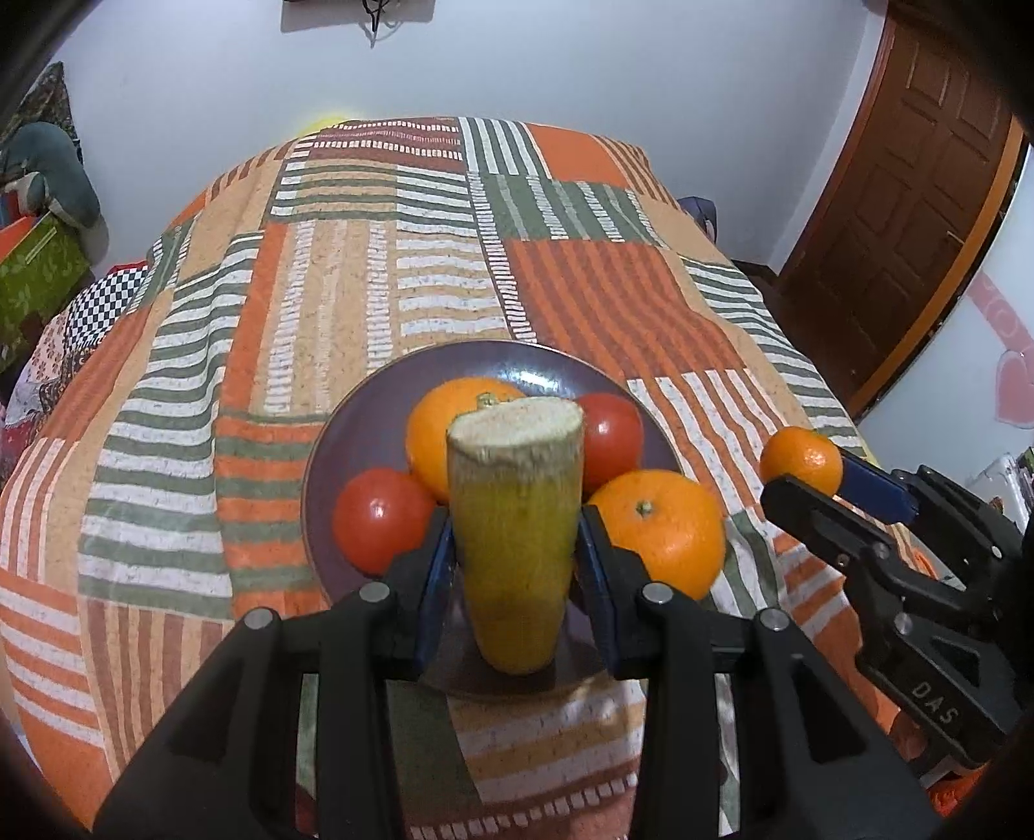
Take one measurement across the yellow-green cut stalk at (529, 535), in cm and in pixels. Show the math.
Physical size: about 3.1 cm
Endpoints: (454, 535), (576, 535)
Apparent size = 576 - 454 = 122 px
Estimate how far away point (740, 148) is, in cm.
115.9
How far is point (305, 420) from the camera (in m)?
0.201
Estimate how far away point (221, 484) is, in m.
0.157
